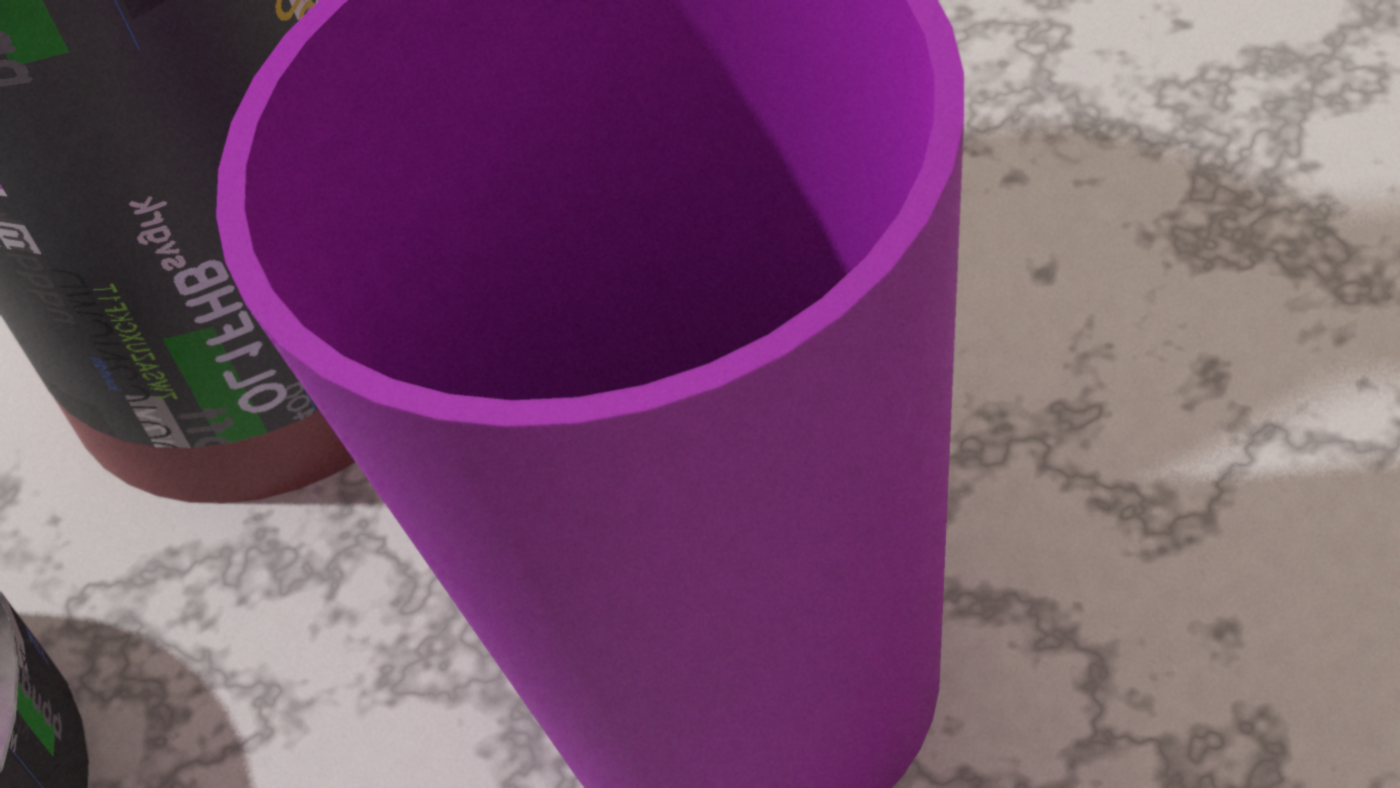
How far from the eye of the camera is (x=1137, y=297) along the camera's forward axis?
0.352m

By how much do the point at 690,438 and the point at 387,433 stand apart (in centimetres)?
3.0

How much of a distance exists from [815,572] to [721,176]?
6.1 centimetres

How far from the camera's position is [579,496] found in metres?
0.222

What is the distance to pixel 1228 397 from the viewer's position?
1.107 ft

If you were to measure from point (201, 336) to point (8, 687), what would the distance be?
0.185 feet

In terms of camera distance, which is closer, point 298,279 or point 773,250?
point 298,279

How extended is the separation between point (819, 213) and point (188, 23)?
8.4 centimetres

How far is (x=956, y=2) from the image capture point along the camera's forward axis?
0.399m

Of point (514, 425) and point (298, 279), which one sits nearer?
point (514, 425)

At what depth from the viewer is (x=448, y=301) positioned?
0.925 feet

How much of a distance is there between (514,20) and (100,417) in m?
0.115

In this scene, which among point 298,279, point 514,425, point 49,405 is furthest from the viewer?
point 49,405

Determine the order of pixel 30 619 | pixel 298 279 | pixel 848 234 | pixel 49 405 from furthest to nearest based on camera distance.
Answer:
1. pixel 49 405
2. pixel 30 619
3. pixel 848 234
4. pixel 298 279

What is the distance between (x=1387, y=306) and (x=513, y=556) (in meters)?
0.166

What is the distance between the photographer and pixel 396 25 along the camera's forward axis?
259 mm

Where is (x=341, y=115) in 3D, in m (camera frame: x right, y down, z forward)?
(-0.041, -0.031, 0.257)

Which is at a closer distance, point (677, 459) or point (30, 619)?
point (677, 459)

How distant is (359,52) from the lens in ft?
0.842

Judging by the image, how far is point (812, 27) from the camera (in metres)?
0.259

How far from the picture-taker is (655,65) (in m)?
0.274

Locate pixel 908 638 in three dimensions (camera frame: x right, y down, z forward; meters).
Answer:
(0.026, 0.030, 0.279)

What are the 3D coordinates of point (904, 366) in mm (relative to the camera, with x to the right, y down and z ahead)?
(21, -3, 231)
